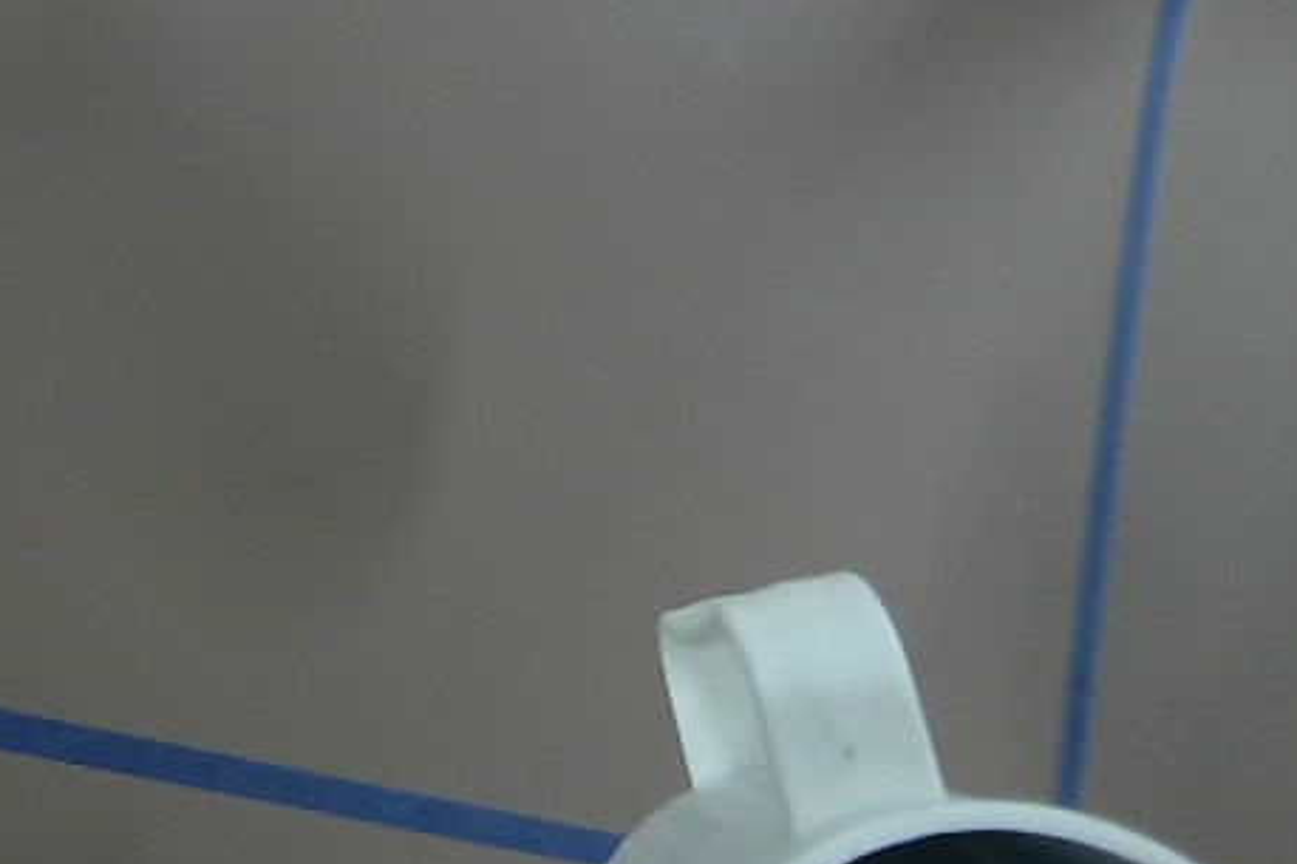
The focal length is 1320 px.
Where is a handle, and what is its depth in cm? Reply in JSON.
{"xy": [791, 681], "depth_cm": 16.6}
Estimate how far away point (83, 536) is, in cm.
34.1
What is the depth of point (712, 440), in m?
0.40
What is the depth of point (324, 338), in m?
0.36
